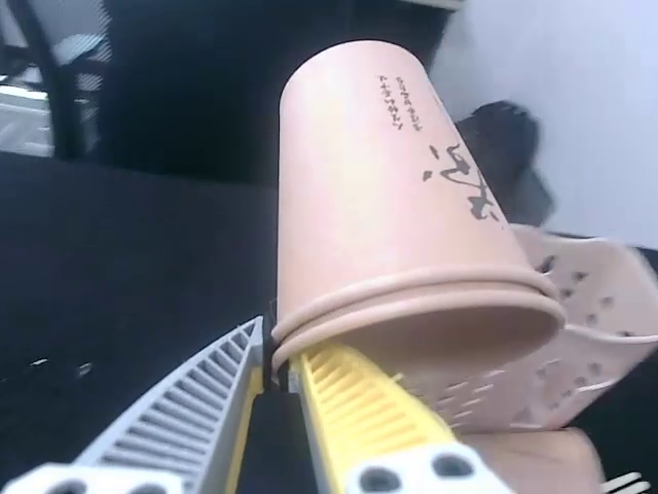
Measured from the camera, the basket near (576, 341) is 0.27 m away.
The distance between the lens and the paper cup near (401, 206) is 0.12 m.
The direct distance between the paper cup near (401, 206) and point (220, 272) works out to 0.33 m.
Measured from the camera, point (583, 176) sits behind point (194, 281) by 0.71 m.
The actual distance between point (129, 377) and the basket near (576, 341) is close to 0.29 m.
